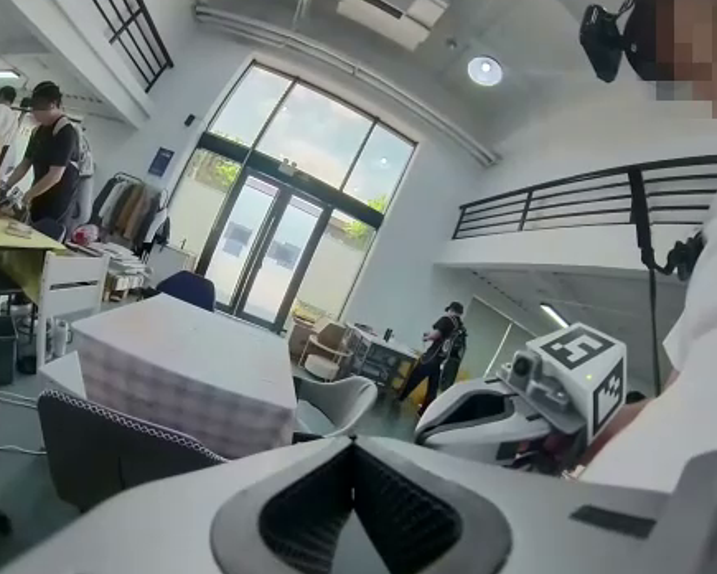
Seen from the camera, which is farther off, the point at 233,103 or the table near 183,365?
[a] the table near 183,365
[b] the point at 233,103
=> b
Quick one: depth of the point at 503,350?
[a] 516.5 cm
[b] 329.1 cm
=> a
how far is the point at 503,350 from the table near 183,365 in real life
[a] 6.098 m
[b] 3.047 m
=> a
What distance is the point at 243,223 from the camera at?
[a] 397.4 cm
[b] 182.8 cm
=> a
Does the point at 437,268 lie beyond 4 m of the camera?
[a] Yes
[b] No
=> a
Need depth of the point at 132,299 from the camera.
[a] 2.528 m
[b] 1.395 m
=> a
